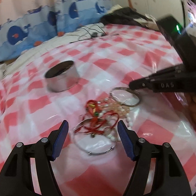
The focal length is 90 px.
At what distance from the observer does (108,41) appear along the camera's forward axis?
1.313ft

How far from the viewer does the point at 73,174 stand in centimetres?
9.2

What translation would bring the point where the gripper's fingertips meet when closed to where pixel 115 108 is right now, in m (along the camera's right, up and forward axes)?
(0.040, 0.016, 0.037)

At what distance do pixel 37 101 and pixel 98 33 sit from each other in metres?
0.757

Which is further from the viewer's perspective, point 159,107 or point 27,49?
point 27,49

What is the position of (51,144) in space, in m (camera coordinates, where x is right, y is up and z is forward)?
(-0.041, -0.042, 0.069)

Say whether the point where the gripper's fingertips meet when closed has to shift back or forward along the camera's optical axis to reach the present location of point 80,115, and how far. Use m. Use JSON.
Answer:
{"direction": "forward", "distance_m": 0.037}

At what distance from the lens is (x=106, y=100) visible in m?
0.182

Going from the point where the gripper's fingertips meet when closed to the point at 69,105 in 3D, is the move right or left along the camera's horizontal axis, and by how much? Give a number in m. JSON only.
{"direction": "left", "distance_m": 0.050}

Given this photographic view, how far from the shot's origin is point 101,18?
0.646 metres

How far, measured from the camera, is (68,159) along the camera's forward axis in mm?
109

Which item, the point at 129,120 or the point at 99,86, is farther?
the point at 99,86

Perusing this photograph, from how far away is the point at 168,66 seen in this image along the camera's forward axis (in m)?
0.199

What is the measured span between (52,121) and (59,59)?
1.058 feet

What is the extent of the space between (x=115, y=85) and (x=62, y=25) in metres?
0.910

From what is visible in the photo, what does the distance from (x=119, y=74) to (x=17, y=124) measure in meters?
0.283

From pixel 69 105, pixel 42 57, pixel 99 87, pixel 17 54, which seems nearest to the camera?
pixel 69 105

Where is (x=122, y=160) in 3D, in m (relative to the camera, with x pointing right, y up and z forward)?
(0.034, -0.083, 0.102)

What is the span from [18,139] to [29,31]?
3.401 ft

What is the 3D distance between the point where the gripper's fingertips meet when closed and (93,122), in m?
0.021

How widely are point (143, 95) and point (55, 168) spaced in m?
0.207

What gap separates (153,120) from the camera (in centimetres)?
13.3

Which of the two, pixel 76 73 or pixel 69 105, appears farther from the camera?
pixel 76 73

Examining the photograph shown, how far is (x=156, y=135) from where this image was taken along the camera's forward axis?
4.41 inches

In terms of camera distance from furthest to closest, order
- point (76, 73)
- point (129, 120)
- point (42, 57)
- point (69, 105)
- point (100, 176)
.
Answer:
point (42, 57) > point (76, 73) > point (69, 105) > point (129, 120) > point (100, 176)

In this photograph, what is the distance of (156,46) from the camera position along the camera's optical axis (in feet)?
1.043

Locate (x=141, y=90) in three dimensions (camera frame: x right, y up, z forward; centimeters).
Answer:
(9.4, 1.6, 18.5)
